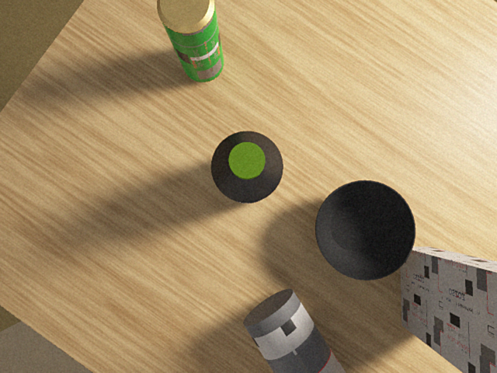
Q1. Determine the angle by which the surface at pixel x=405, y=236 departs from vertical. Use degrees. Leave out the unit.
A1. 16

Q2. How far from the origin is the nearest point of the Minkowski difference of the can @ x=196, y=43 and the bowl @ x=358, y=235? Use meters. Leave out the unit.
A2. 0.200

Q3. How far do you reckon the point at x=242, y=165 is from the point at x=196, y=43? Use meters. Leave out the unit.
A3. 0.141

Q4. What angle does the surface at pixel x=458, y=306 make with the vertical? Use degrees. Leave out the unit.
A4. 0

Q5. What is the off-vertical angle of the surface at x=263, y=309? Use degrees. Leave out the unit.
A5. 0

